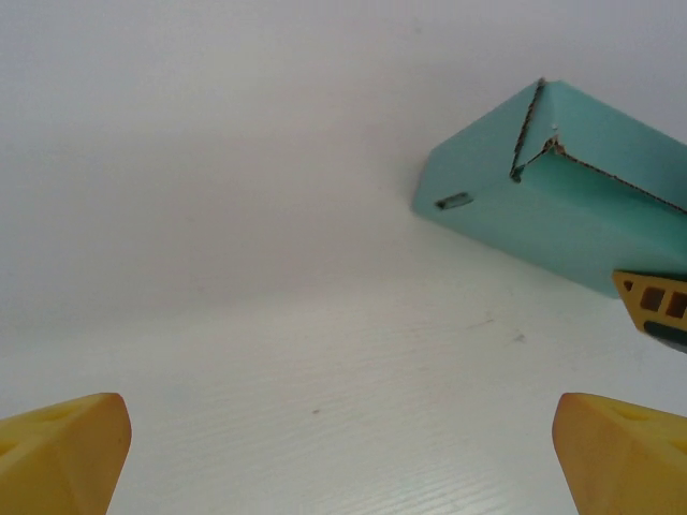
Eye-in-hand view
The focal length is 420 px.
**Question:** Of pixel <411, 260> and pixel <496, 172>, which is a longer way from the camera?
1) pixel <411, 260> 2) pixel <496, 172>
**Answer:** 1)

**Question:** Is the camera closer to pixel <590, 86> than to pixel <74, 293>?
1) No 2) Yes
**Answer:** 1)

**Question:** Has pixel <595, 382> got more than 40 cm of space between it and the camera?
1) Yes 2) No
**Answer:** 2)

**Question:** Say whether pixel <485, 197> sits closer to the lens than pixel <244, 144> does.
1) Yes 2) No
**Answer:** 1)

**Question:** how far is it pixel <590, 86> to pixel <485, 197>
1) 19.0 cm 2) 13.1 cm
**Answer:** 1)

